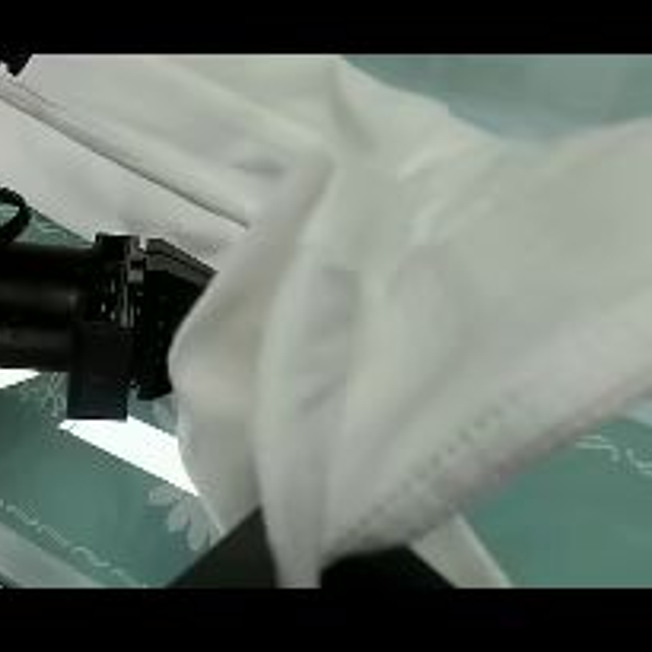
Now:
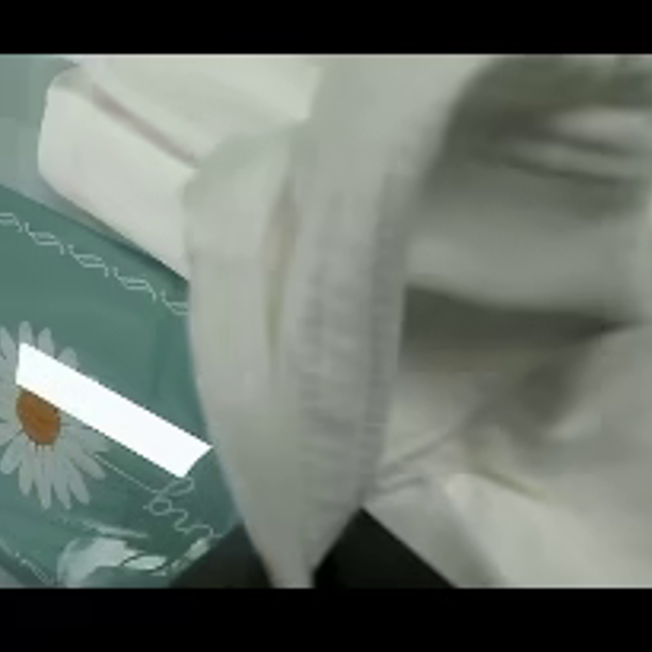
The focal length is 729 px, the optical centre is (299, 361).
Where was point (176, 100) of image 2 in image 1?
out of view
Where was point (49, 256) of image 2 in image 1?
out of view
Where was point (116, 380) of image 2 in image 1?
out of view
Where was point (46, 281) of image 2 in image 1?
out of view
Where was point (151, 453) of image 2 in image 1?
out of view
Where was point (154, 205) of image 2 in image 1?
out of view
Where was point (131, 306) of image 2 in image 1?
out of view
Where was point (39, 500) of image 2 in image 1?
out of view
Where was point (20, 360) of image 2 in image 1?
out of view
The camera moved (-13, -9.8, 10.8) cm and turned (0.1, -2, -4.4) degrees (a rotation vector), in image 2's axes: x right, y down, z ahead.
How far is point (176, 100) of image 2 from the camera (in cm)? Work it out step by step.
Same point in image 1: out of view, so can't triangulate
Depth by eye ≈ 37.5 cm
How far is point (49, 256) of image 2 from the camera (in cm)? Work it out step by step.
Same point in image 1: out of view, so can't triangulate
Depth by eye ≈ 44.0 cm
